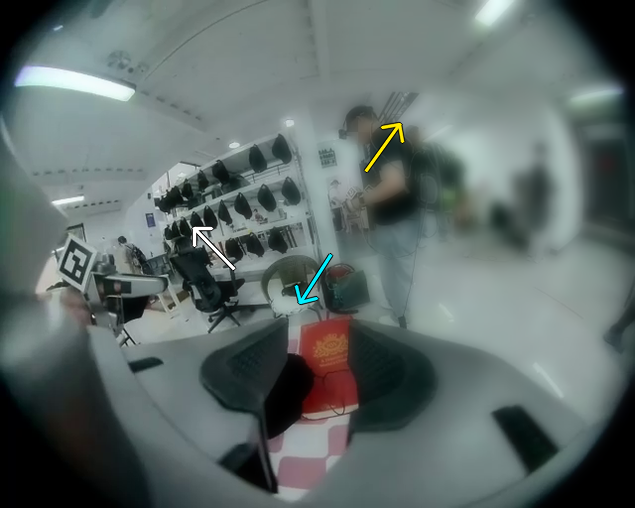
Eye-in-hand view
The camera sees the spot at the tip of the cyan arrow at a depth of 1.09m.
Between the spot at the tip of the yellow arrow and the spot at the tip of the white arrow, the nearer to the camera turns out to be the spot at the tip of the white arrow.
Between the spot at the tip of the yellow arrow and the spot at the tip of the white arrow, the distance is 4.80m.
